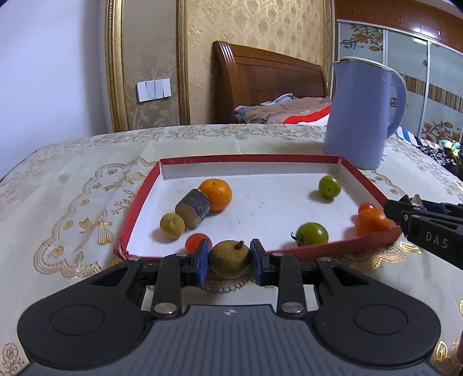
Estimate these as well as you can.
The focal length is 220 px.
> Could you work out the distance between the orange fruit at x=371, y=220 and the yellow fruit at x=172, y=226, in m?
0.222 m.
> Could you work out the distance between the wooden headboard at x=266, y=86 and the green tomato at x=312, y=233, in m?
1.412 m.
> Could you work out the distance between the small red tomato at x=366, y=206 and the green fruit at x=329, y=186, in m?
0.061 m.
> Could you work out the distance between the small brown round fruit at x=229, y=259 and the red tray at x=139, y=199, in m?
0.158 m.
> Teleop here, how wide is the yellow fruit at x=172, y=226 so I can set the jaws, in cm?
2.8 cm.
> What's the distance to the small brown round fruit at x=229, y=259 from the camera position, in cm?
13.3 cm.
